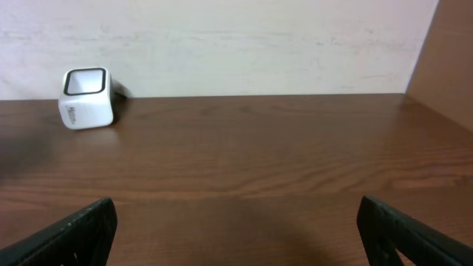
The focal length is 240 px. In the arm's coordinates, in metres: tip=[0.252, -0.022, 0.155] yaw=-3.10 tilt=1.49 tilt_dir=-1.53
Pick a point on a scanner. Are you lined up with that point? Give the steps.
Scanner: at (87, 97)
Going straight down, the gripper lands: below the picture
Error right in the picture ≈ -0.270 m
Error up in the picture ≈ 0.344 m
Picture right, in the arm's axes = (cos(yaw), sin(yaw)) = (cos(-3.10), sin(-3.10)) = (-0.999, -0.042)
Picture up, in the arm's axes = (-sin(yaw), cos(yaw)) = (0.042, -0.999)
Move = error right × picture right + error up × picture up = -0.270 × (-0.999, -0.042) + 0.344 × (0.042, -0.999) = (0.284, -0.332) m
New position = tip + move = (0.252, -0.022) + (0.284, -0.332) = (0.536, -0.354) m
Length of the move = √(0.284² + (-0.332)²) = 0.437 m
Lined up (within 0.02 m)? 0.437 ≥ 0.02, so no
